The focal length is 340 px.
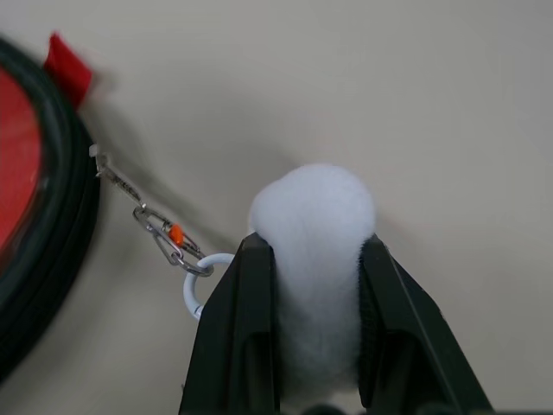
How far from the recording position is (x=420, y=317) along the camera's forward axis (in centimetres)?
6.1

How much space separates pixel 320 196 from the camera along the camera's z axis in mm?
77

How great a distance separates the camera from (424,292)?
66mm

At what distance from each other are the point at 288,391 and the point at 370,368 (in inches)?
0.67

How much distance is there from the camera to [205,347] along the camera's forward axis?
0.06 metres

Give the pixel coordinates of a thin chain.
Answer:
(160, 233)

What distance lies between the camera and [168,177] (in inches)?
5.85

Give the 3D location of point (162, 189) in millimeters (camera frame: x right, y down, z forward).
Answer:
(-47, -8, 145)

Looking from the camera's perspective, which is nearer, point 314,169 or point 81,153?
point 314,169

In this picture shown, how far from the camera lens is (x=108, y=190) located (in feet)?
0.46

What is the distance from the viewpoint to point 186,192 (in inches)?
5.75

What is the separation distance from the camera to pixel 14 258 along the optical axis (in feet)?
0.37

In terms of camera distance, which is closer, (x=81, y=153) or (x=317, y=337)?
(x=317, y=337)

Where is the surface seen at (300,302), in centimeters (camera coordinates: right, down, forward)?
(0.6, 1.9, 7.0)

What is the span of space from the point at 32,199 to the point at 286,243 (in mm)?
104

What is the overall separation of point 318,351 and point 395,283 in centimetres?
2.1

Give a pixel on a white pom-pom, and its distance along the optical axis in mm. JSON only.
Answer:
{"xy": [314, 208], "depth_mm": 76}
